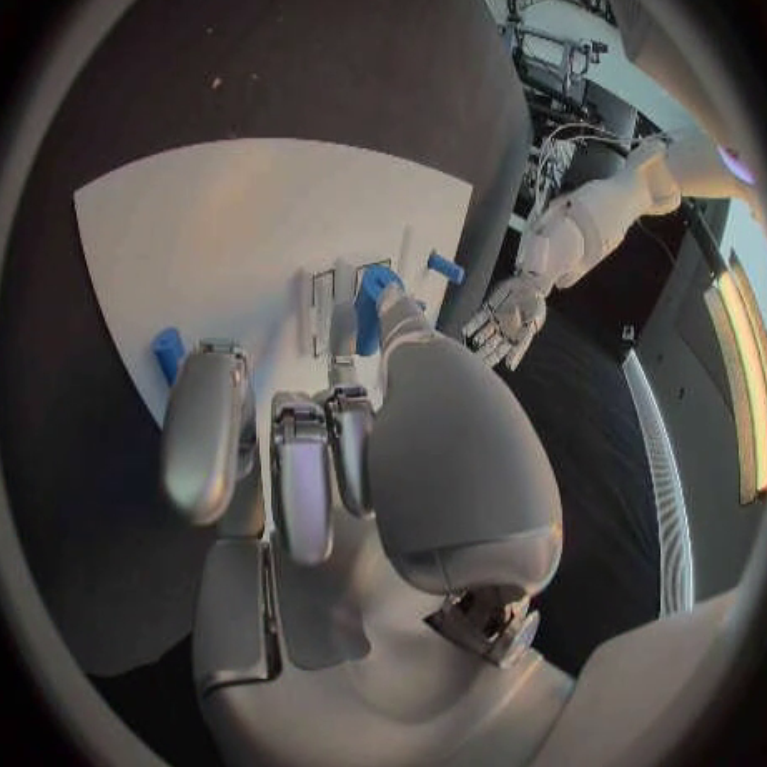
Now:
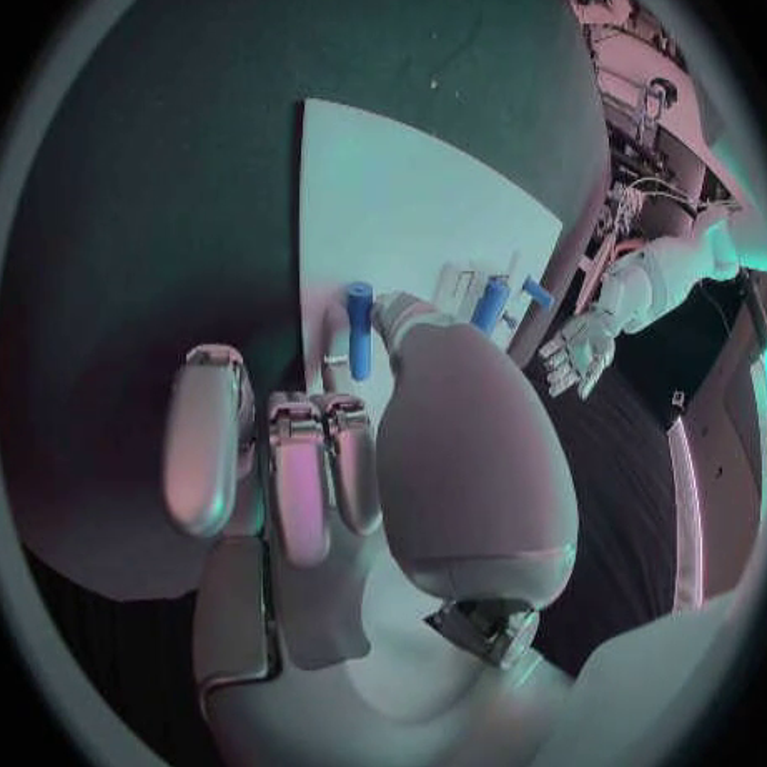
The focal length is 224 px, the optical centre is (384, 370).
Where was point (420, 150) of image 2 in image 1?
[217, 167]
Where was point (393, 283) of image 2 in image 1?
[229, 321]
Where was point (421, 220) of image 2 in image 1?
[242, 241]
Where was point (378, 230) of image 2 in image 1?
[189, 276]
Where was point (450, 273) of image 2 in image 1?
[307, 282]
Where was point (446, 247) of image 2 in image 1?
[290, 256]
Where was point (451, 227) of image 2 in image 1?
[290, 232]
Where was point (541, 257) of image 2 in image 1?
[448, 227]
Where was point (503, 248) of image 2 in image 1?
[383, 231]
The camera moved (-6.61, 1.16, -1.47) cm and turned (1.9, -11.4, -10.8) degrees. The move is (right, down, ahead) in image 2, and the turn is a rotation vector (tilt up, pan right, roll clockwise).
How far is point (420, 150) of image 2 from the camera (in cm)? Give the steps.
In image 1: (217, 167)
Lens distortion: too large to triangulate
Depth by eye ≈ 10.0 cm
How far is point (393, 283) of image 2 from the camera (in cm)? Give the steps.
In image 1: (229, 321)
Lens distortion: too large to triangulate
Depth by eye ≈ 14.0 cm
